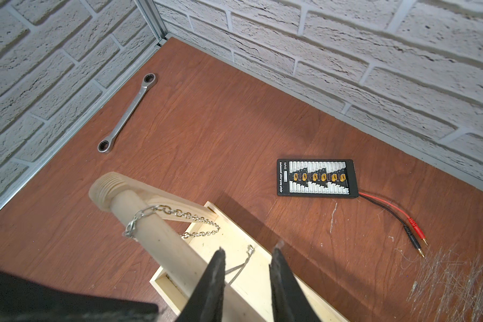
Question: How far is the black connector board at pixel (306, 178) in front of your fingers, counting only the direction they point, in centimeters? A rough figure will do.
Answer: 23 centimeters

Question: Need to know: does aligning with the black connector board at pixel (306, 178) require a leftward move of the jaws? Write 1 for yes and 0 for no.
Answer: 0

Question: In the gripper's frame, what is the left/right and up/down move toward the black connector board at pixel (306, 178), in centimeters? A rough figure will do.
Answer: right 11 centimeters, down 10 centimeters

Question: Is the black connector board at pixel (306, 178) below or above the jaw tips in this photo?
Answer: above

